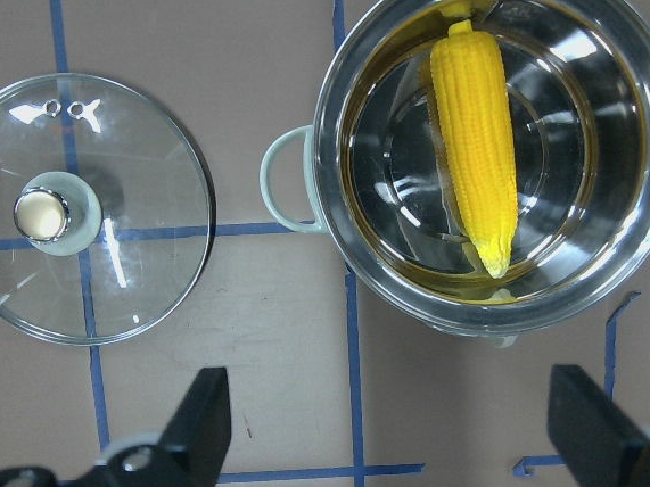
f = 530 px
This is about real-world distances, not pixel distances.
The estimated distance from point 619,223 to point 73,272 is 448 mm.
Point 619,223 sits 353 mm from the camera.
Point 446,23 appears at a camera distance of 364 mm.
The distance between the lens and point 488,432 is 492 mm.
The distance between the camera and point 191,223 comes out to 478 mm.
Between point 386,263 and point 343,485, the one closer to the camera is point 386,263.
